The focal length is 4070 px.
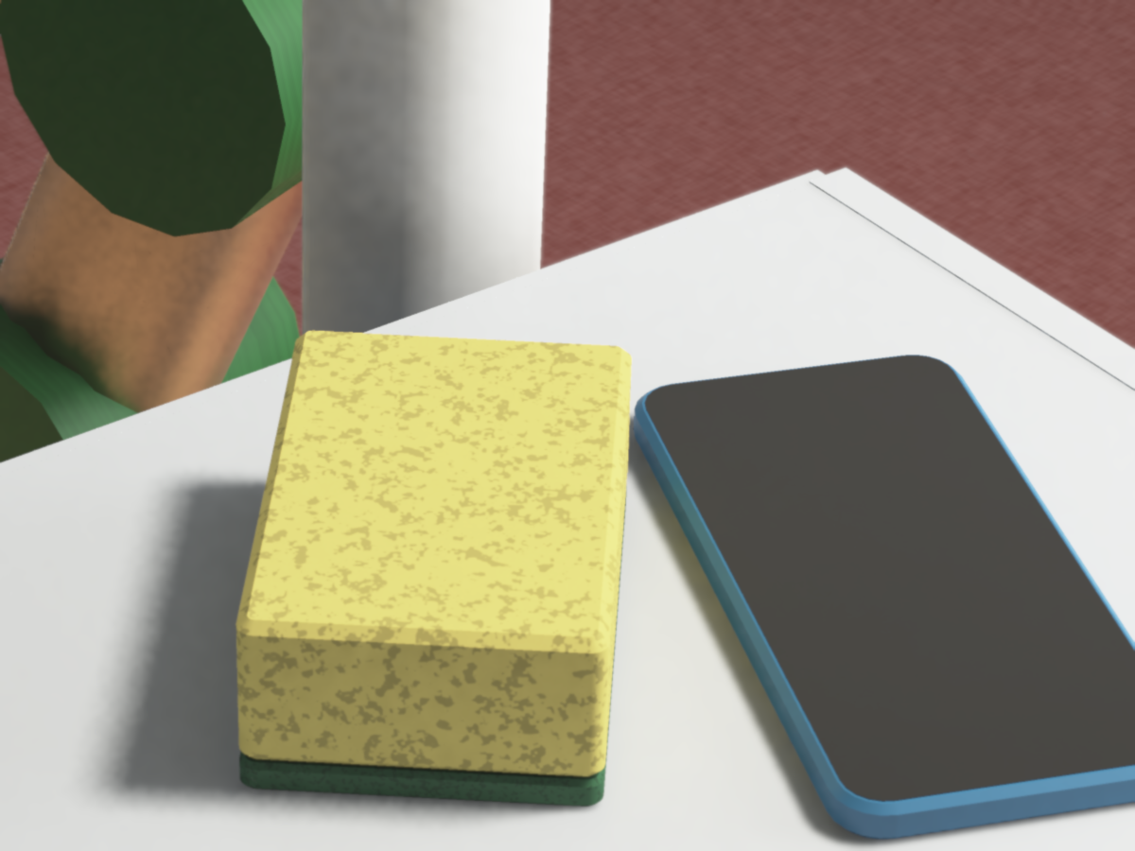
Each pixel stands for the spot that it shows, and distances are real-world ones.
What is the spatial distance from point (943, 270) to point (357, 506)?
19.5 cm

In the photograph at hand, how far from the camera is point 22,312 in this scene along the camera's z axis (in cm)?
118.3

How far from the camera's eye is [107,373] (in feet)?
3.87

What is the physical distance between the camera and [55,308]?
3.844 ft

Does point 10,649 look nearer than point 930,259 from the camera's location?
Yes

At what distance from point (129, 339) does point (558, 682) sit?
48.5 cm

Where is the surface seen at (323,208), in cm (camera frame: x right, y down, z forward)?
(-5.4, -4.8, 89.6)

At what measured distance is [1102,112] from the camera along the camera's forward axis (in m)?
3.40

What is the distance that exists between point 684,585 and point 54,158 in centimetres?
39.2

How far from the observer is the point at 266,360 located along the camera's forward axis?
4.063 feet

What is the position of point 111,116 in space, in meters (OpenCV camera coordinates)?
(-0.123, -0.083, 1.100)

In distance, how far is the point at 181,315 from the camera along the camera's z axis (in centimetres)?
116.3

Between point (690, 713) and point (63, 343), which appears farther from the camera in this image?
point (63, 343)

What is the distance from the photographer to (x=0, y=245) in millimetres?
3172

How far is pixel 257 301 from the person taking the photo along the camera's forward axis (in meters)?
1.19

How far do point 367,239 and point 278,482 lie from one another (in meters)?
0.16

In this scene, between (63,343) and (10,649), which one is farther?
(63,343)
